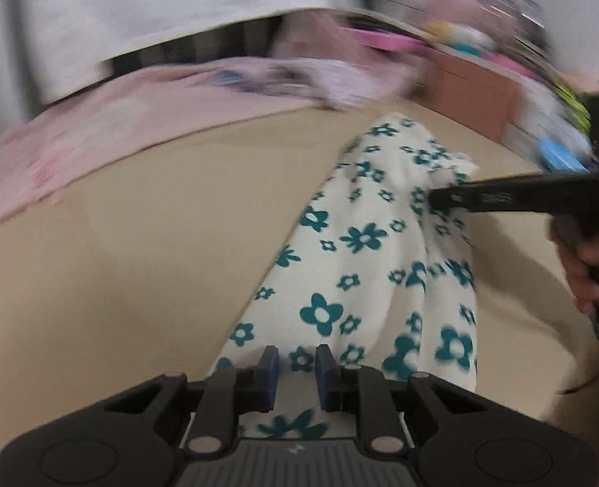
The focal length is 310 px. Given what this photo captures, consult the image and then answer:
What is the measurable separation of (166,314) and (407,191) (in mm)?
233

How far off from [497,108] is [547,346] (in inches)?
18.70

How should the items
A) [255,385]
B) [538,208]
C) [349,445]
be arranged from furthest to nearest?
[538,208], [255,385], [349,445]

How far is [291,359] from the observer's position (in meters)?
0.169

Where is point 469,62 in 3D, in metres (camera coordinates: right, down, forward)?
(0.330, -0.372, 0.478)

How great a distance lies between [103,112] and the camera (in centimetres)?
42.9

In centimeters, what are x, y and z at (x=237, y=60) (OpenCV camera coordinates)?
(-13.5, -41.0, 59.9)

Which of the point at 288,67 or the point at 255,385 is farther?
the point at 288,67

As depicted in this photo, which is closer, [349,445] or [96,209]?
[349,445]

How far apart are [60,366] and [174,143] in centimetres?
33.0

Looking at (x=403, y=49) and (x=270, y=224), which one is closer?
(x=270, y=224)

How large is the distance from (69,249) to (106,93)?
413mm

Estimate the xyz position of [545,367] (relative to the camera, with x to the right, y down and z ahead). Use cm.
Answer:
(19.8, 9.1, 17.7)

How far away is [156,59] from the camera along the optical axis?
0.603m

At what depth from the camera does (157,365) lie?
17.7 cm

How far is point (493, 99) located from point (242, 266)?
1.829 feet

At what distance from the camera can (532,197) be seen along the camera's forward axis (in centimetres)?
17.5

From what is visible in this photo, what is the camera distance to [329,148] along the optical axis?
1.326 ft

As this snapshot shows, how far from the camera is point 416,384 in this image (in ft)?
0.282

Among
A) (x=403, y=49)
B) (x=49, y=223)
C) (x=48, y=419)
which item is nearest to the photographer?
(x=48, y=419)

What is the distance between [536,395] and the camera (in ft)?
0.528

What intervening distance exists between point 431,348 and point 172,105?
51.0cm

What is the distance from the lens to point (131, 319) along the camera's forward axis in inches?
7.91
